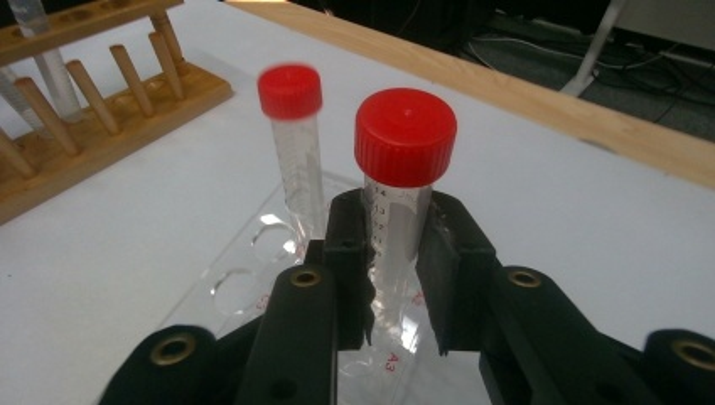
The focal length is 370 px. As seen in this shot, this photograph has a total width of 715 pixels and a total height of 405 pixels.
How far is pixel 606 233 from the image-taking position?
231mm

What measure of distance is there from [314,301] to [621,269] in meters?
0.223

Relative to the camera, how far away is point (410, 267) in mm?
94

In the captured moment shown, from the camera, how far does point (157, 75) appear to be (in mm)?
344

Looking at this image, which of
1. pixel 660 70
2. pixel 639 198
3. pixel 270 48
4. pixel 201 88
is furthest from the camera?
pixel 660 70

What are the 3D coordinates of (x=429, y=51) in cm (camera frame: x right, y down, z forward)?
(8.8, -18.3, 44.0)

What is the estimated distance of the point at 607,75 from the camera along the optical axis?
155.0 centimetres

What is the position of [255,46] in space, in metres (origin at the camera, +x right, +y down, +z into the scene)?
(-0.113, -0.177, 0.412)

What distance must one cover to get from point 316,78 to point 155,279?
0.165 metres

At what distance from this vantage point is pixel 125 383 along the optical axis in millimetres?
51

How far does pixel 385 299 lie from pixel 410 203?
39mm

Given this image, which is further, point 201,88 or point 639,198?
point 201,88

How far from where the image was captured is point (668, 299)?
0.657 feet

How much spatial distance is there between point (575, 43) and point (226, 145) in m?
1.989

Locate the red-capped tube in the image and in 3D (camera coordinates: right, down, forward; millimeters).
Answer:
[403,181], at (8, -4, 65)

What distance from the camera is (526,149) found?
0.286m

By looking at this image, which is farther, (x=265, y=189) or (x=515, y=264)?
(x=265, y=189)

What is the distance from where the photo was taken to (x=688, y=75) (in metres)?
1.531
